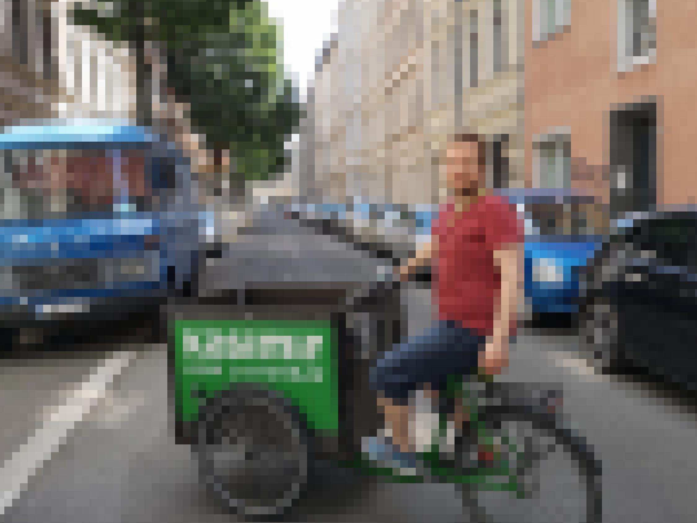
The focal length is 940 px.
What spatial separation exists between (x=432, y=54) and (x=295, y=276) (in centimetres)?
2461

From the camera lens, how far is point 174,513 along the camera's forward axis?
4.76 meters

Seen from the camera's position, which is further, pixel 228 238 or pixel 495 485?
pixel 228 238

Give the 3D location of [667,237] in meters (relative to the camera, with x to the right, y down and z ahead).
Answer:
(2.61, -0.19, 7.63)

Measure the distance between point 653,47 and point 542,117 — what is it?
558 cm

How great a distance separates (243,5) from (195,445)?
23.7 m

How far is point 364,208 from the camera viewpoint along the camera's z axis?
2753 centimetres

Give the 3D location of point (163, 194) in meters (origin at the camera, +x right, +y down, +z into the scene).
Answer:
(-2.23, -0.81, 11.46)

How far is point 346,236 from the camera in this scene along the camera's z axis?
31530 millimetres

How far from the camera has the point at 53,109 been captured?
34112 millimetres

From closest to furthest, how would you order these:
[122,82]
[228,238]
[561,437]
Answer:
[561,437], [228,238], [122,82]

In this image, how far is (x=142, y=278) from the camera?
10.3 meters

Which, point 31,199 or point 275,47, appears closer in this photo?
point 31,199

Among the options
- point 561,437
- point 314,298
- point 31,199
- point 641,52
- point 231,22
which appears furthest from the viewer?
point 231,22

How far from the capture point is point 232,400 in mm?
4570

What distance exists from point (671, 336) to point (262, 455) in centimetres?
383

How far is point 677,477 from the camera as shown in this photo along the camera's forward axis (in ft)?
17.2

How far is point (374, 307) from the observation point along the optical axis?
4762mm

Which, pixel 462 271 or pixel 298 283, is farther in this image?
pixel 298 283

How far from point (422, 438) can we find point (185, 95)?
135ft

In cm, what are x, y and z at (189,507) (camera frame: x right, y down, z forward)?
(-82, 126, 487)

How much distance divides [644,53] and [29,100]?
20.0 meters

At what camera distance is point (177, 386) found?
4678mm
